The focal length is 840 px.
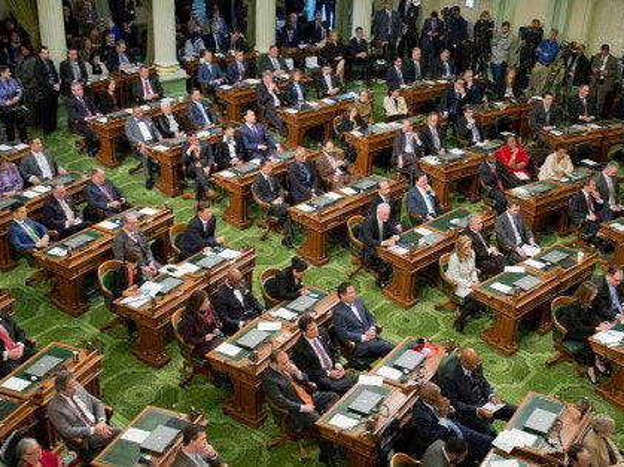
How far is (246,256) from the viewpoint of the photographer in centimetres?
952

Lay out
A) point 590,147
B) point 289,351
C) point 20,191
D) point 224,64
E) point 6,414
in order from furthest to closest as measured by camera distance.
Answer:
point 224,64, point 590,147, point 20,191, point 289,351, point 6,414

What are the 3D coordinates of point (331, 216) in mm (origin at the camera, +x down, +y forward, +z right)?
(-219, 10661, 248)

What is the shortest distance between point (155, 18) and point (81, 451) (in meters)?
10.7

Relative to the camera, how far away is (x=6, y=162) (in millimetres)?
11068

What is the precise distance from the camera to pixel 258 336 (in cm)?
799

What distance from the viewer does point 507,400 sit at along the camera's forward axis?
834 centimetres

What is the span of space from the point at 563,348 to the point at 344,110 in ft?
23.7

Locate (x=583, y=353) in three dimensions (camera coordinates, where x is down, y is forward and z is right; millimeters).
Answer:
(1261, 8721, 2851)

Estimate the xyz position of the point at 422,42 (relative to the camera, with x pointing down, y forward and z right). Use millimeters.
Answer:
(-4388, 19109, 2528)

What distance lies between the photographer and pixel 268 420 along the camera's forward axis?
26.0 ft

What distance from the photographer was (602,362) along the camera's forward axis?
856 cm

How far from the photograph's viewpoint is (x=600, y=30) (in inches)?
687

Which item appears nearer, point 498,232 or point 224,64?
point 498,232

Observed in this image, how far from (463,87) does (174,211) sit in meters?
6.17

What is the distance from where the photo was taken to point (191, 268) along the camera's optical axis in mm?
9157

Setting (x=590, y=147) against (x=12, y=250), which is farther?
(x=590, y=147)

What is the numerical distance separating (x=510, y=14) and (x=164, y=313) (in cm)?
1327

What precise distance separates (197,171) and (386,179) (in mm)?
2730

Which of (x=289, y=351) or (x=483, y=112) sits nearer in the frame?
(x=289, y=351)

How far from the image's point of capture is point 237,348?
308 inches

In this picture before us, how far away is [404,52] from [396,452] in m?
14.5

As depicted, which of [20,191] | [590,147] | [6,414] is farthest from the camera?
[590,147]
